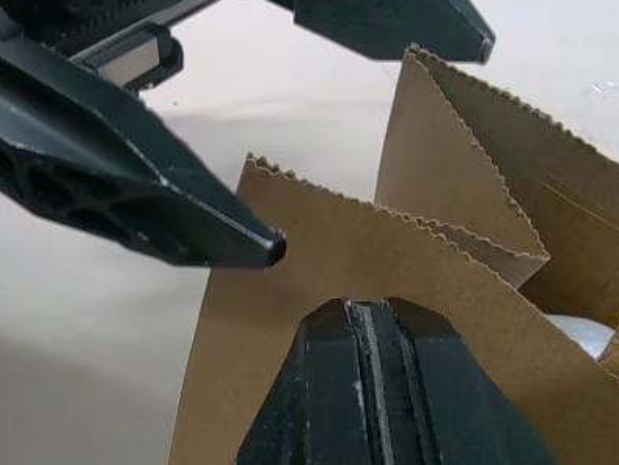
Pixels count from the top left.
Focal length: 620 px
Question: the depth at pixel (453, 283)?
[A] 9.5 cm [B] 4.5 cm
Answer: A

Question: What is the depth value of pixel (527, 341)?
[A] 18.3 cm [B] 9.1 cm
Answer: B

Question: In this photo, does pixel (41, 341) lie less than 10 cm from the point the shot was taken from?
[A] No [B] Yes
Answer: A

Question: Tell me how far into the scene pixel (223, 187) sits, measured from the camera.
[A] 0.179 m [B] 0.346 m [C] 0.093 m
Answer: C

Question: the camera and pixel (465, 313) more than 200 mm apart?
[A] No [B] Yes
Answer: A

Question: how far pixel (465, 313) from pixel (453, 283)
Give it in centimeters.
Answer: 0.5 cm

